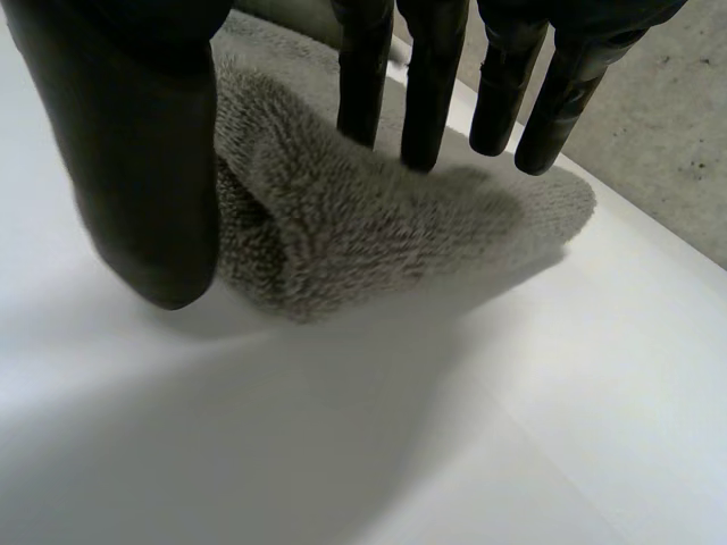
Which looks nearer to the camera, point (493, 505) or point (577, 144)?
point (493, 505)

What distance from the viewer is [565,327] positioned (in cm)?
31.7

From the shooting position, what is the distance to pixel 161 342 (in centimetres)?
21.9

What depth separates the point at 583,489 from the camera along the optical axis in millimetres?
236

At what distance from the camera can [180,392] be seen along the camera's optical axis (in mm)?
205

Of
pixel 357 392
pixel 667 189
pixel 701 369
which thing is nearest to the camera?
pixel 357 392

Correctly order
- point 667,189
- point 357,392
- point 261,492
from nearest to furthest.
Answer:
point 261,492 < point 357,392 < point 667,189

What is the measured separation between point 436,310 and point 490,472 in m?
0.10

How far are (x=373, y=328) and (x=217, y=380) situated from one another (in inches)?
3.72

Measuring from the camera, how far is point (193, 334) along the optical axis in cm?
22.7

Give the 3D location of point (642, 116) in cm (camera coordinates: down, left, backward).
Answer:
(-19.2, -35.5, -55.7)

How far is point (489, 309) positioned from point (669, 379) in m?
0.14

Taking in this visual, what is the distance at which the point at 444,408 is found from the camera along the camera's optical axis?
0.795 feet

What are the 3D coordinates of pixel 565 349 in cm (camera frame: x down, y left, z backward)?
(5.4, -13.9, -30.1)

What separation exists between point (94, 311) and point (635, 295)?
40.4 cm

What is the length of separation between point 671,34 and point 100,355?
66.6 cm

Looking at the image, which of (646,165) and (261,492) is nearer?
(261,492)

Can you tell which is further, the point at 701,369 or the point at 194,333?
the point at 701,369

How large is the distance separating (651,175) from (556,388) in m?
0.42

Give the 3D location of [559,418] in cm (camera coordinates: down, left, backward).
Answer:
(8.8, -11.7, -26.1)

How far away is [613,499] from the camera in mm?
239

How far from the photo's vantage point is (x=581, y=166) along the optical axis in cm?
61.1

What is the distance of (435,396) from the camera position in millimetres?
246
